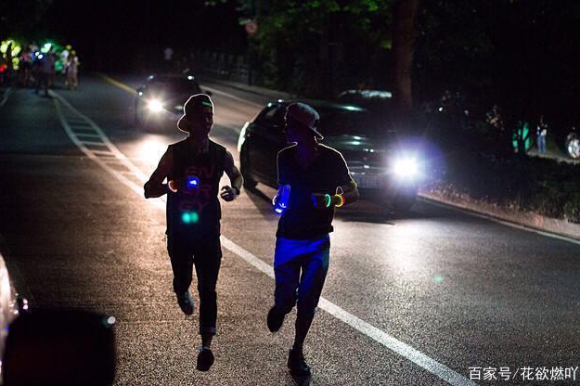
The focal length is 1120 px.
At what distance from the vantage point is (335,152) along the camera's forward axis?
23.1ft

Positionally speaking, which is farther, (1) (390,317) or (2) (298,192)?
(1) (390,317)

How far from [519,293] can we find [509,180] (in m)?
7.34

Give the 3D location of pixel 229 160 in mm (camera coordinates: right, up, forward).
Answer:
(-391, 213, 7254)

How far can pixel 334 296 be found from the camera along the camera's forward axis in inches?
390

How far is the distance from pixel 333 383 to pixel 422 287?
3774 millimetres

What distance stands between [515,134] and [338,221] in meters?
8.94

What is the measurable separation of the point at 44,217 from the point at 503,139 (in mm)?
11203

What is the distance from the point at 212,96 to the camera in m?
50.7

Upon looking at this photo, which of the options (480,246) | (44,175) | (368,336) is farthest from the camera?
(44,175)

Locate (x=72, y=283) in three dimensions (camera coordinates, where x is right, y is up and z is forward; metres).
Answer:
(-1.95, -0.81, 10.03)

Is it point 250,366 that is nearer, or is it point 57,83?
point 250,366

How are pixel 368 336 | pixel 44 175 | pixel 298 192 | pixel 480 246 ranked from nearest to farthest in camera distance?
1. pixel 298 192
2. pixel 368 336
3. pixel 480 246
4. pixel 44 175

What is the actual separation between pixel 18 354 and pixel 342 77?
50.1m

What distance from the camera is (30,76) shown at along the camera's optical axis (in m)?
54.9

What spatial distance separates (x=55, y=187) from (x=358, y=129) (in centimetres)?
492

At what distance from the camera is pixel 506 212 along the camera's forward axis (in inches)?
669

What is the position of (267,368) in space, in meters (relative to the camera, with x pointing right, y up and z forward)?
(-0.14, -1.13, 7.18)

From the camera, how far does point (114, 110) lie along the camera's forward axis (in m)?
39.4

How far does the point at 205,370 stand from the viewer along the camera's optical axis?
702 centimetres

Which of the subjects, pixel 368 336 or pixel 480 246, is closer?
pixel 368 336

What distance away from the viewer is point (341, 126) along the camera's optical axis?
709 inches

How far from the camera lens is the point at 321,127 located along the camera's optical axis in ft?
58.6
